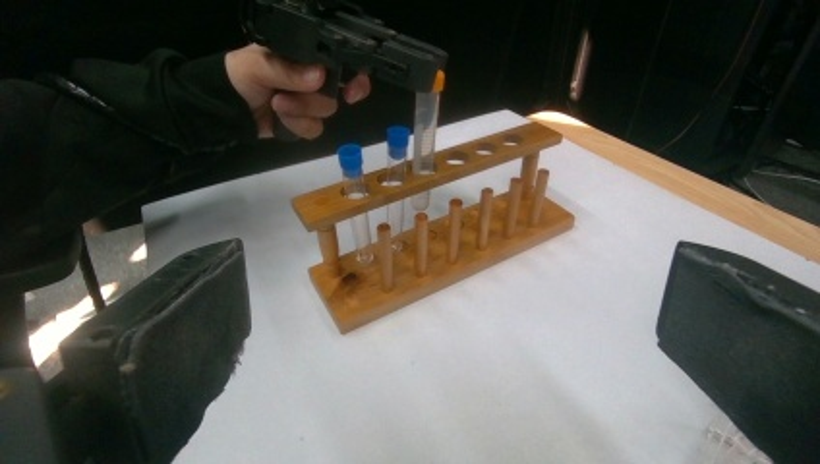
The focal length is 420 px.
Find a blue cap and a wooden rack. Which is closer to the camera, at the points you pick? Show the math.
Blue cap: at (351, 159), depth ≈ 27.5 cm
Wooden rack: at (517, 219), depth ≈ 38.7 cm
Depths: 27.5 < 38.7
Answer: blue cap
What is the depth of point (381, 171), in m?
0.33
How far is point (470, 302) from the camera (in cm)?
33.0
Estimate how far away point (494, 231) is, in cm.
37.7
